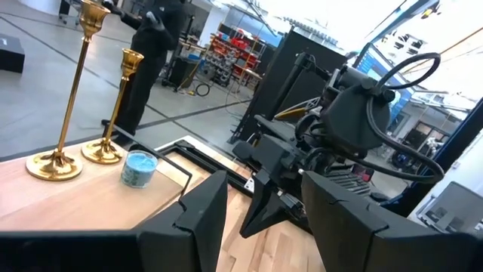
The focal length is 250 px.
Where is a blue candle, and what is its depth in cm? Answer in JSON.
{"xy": [141, 162], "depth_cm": 42.0}
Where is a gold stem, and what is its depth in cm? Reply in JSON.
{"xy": [64, 134], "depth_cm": 35.0}
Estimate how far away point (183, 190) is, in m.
0.48
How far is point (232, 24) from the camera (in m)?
4.39
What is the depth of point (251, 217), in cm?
30.8
